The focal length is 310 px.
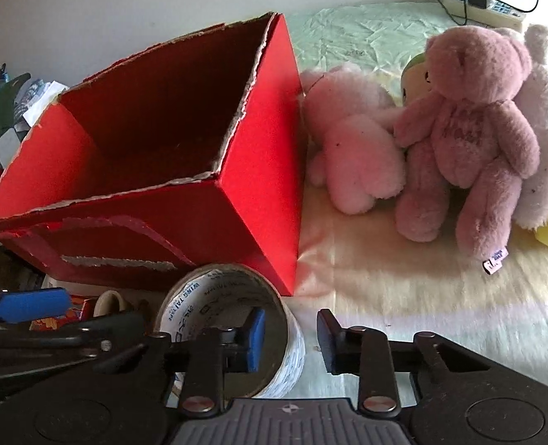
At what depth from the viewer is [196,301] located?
188mm

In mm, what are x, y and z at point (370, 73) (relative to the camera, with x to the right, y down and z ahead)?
(112, -181, 328)

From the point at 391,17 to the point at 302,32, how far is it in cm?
15.6

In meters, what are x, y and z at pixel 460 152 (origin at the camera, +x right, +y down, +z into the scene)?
(0.107, -0.042, 0.152)

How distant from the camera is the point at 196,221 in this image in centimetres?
13.6

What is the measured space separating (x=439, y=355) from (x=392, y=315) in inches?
4.81

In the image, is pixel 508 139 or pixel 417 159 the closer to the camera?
pixel 508 139

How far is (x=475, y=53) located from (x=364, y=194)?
0.123 metres

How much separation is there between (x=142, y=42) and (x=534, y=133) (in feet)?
2.310

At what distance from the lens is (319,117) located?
0.755ft

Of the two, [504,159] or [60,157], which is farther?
[60,157]

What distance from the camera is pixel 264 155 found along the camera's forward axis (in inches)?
6.35

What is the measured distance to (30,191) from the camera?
0.808 feet

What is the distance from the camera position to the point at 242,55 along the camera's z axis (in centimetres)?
23.3

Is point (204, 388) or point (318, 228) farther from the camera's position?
point (318, 228)

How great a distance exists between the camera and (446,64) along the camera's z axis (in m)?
0.133

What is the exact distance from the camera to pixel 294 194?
0.226m

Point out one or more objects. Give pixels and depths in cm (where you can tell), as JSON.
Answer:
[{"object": "pink bear", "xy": [470, 134], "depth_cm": 14.5}, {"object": "power strip", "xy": [487, 6]}, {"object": "pale bedsheet", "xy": [458, 301], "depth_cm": 17.3}, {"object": "tape roll", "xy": [208, 290], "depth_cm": 18.9}]
